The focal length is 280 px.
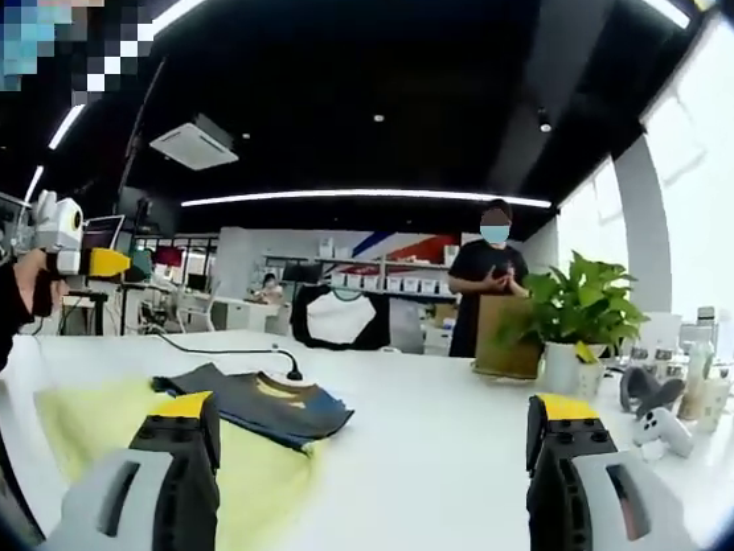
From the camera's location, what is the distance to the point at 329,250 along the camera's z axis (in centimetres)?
566.9

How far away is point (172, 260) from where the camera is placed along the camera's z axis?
4.329m

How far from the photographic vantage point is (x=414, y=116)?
7.822 feet

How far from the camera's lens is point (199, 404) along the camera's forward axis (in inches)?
3.46

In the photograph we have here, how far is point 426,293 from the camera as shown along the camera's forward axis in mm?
4999

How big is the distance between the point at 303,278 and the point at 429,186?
2.285 m

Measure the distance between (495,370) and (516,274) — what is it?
40.96 inches

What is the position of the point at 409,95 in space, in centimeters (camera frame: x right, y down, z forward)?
(36.6, -159.7, 209.2)

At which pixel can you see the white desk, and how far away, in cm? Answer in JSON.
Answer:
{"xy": [417, 459], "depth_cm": 28.5}

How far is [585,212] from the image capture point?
2703mm

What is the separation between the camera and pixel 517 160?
2.783 m

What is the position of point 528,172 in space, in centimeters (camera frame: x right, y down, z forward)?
(207.1, -132.9, 299.1)

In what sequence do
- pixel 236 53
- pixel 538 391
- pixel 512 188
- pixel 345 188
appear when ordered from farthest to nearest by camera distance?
pixel 345 188, pixel 512 188, pixel 236 53, pixel 538 391

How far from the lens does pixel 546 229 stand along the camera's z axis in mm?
3932

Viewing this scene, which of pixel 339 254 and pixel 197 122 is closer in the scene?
pixel 197 122

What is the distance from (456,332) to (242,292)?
5322 millimetres

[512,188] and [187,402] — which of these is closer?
[187,402]

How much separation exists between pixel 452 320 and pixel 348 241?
338.2 centimetres
